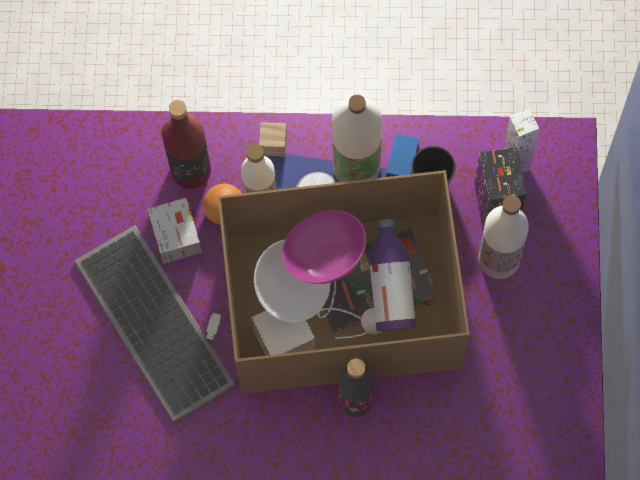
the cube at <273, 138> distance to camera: 3.61 m
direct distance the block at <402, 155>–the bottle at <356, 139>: 0.24 m
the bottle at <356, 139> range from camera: 3.40 m
